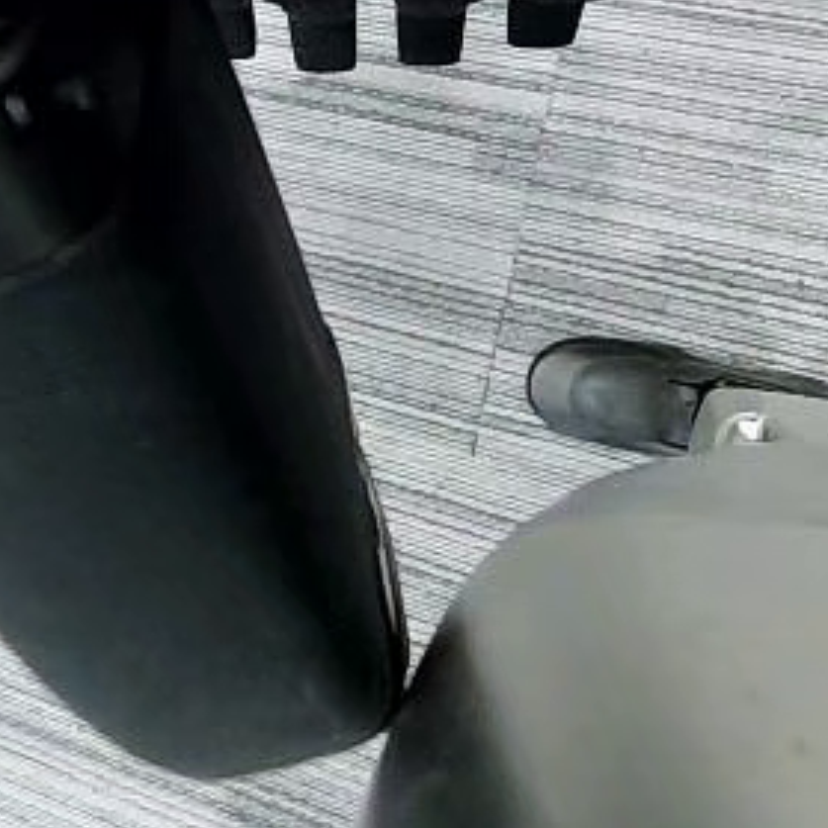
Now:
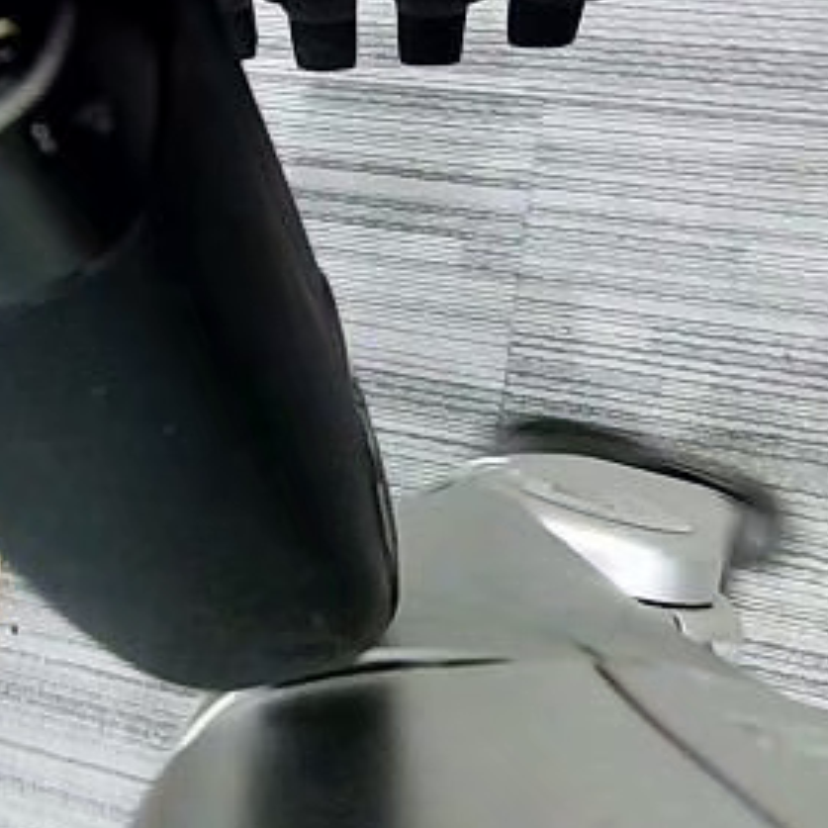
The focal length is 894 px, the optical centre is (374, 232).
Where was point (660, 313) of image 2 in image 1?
[673, 230]
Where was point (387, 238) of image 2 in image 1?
[398, 135]
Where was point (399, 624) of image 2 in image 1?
hidden
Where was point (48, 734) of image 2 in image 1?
hidden
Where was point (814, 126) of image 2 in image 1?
out of view
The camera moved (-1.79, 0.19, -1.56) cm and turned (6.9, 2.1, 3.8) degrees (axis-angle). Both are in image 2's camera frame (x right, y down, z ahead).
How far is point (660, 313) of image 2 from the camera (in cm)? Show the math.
Same point in image 1: (673, 230)
Lens distortion: small
Without the rotation = (673, 230) rotated by (-6.9, -2.1, -3.8) degrees = (641, 319)
Disparity in x = 641 - 660 = -19 px
Pixels from centre = 641 - 374 = 267 px
Depth = (focal length * move right - pixels from centre * move ahead) / disparity = (894 * (-1.79) - 267 * (-1.56)) / (-19) = (-1600.26 - (-416.52)) / (-19) = -1183.74 / (-19) = 62.3 cm
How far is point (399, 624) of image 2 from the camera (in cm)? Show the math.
Same point in image 1: hidden, so can't triangulate
Depth by eye ~ 13.2 cm
